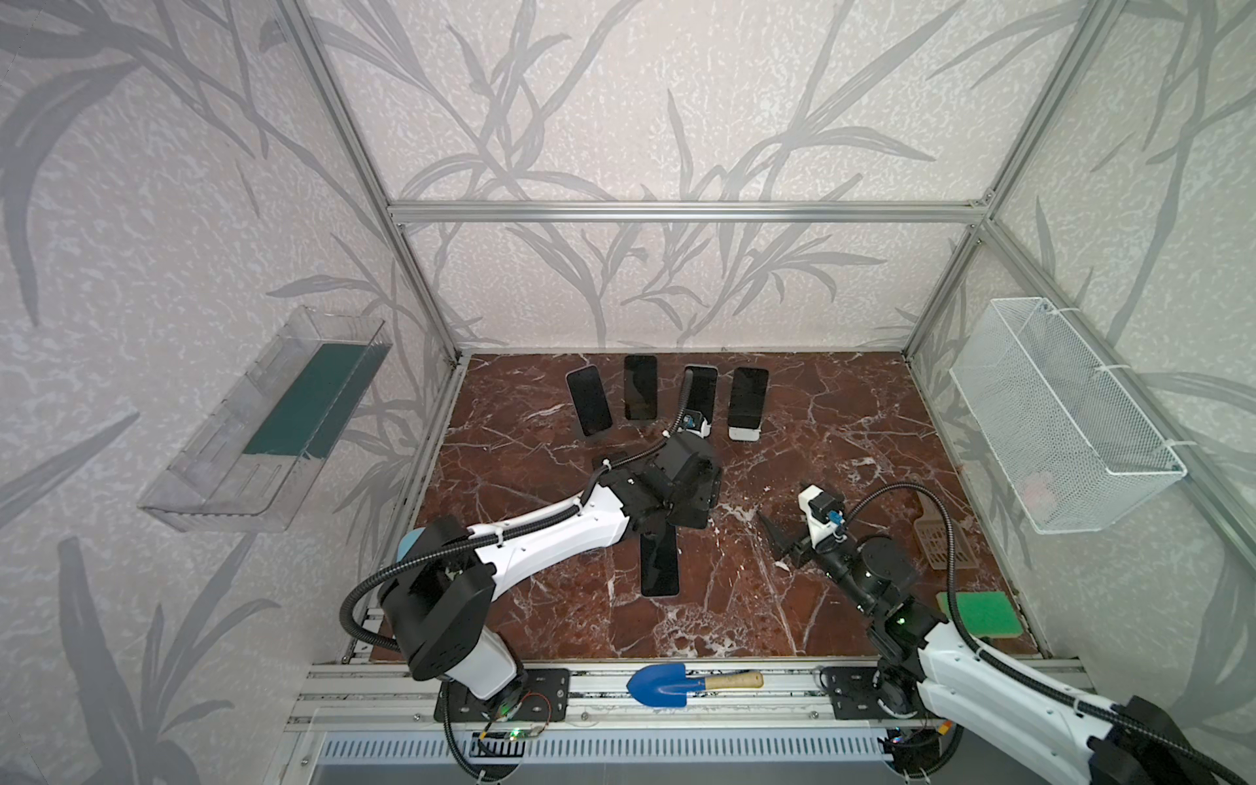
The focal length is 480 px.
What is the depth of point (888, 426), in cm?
110.4
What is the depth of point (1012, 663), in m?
0.534
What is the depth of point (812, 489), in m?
0.697
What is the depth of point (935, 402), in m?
1.205
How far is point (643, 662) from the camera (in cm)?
79.9
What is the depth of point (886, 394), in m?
1.167
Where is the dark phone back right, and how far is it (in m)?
(744, 415), 1.047 m
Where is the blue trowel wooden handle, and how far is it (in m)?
(669, 686), 0.784 m
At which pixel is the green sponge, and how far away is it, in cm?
(992, 610), 82.6 cm
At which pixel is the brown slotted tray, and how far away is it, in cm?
(961, 556), 89.9 cm
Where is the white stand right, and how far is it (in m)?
(736, 433), 1.075 m
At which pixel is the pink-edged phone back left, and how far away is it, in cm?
(585, 384), 99.1 cm
